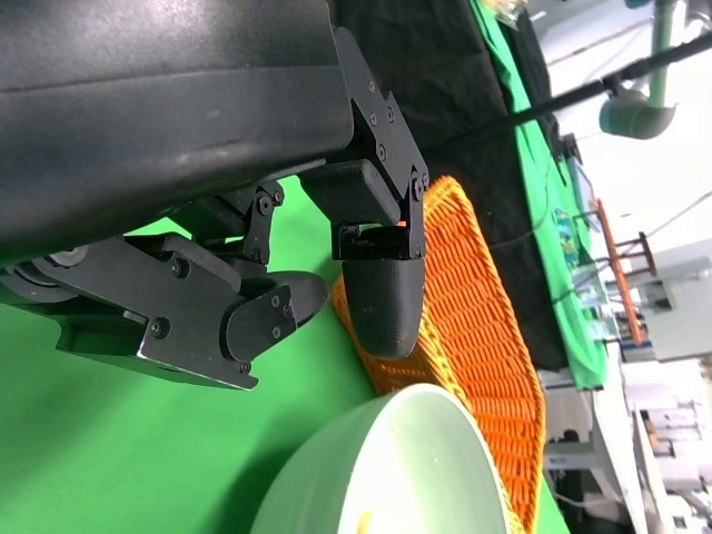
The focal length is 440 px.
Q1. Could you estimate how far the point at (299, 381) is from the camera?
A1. 29.7cm

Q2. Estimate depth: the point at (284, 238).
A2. 31.6cm

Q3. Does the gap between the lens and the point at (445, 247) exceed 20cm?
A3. yes

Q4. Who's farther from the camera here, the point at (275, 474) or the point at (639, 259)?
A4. the point at (639, 259)

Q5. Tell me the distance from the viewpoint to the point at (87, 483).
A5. 17.9cm

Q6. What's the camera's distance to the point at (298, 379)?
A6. 29.7cm

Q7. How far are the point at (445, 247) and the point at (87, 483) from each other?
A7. 35.4cm

